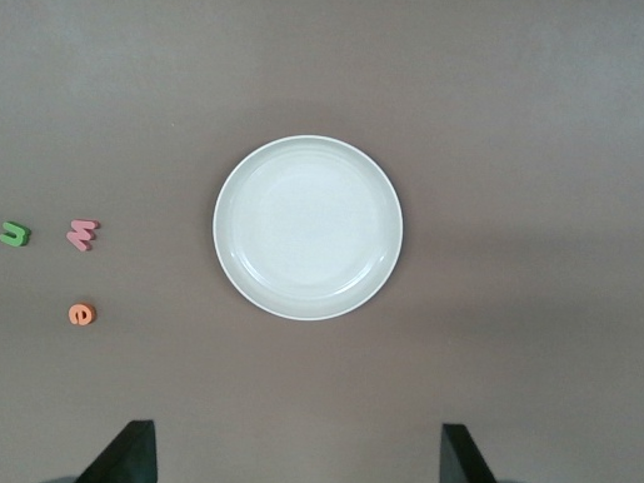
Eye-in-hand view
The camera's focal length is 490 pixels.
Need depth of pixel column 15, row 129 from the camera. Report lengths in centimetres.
51.2 centimetres

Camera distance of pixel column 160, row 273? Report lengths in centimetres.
54.8 centimetres

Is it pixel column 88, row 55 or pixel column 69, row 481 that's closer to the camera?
pixel column 88, row 55

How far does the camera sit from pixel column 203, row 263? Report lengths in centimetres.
54.5 centimetres

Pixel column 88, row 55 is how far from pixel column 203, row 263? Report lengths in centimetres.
24.0 centimetres

